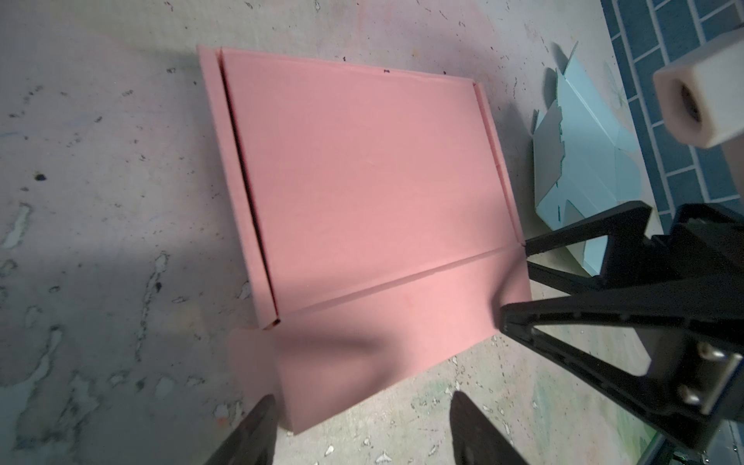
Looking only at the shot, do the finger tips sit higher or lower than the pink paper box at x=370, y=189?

lower

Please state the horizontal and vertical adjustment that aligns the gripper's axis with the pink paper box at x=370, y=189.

right by 0.2 inches, up by 2.3 inches

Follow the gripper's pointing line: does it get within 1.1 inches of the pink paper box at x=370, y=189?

nope

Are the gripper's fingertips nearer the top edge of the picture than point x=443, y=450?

yep

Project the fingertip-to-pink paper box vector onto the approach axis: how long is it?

2.4 inches

